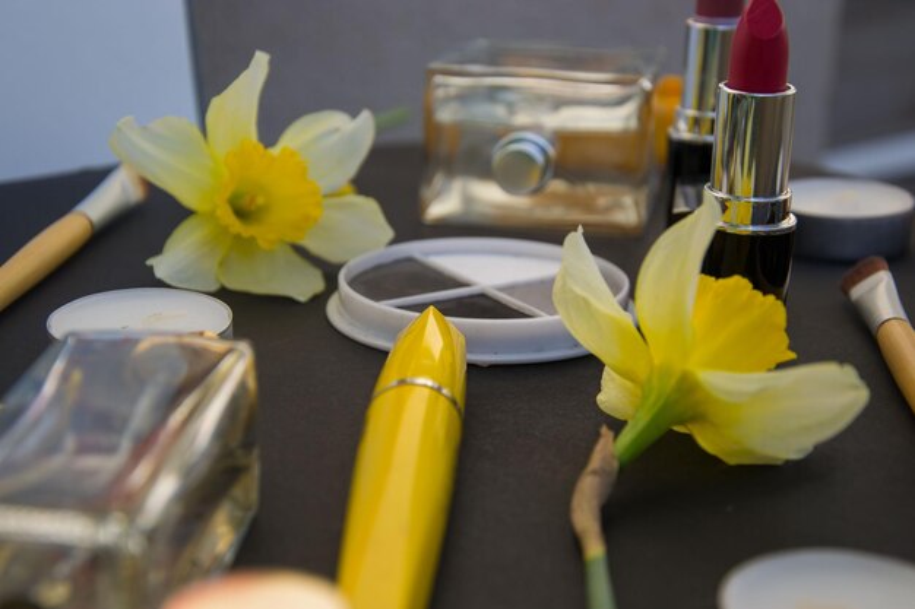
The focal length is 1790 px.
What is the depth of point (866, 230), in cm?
45.1
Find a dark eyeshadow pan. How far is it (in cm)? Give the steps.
Pixel: (472, 308)
Edge pixels: (401, 307), (529, 316)
Span in pixels = sqrt((529 - 401)**2 + (316 - 307)**2) = 128 px
Physical span ~ 2.9 cm
Distance = focal length * physical span / span in pixels = 1790 * 2.9 / 128 = 40.6 cm
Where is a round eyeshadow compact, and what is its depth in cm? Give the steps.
Pixel: (465, 297)
Edge pixels: (336, 291), (626, 305)
Span in pixels = sqrt((626 - 336)**2 + (305 - 291)**2) = 290 px
Physical span ~ 6.7 cm
Distance = focal length * physical span / span in pixels = 1790 * 6.7 / 290 = 41.4 cm
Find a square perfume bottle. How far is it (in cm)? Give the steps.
Pixel: (540, 138)
Edge pixels: (426, 140), (651, 135)
Span in pixels = sqrt((651 - 426)**2 + (140 - 135)**2) = 225 px
Physical span ~ 6.1 cm
Distance = focal length * physical span / span in pixels = 1790 * 6.1 / 225 = 48.5 cm
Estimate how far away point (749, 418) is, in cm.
33.1
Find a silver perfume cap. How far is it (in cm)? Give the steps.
Pixel: (522, 162)
Edge pixels: (497, 183), (547, 140)
Span in pixels = sqrt((547 - 497)**2 + (183 - 140)**2) = 66 px
Physical span ~ 1.7 cm
Distance = focal length * physical span / span in pixels = 1790 * 1.7 / 66 = 46.1 cm
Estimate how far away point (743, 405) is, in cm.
33.0
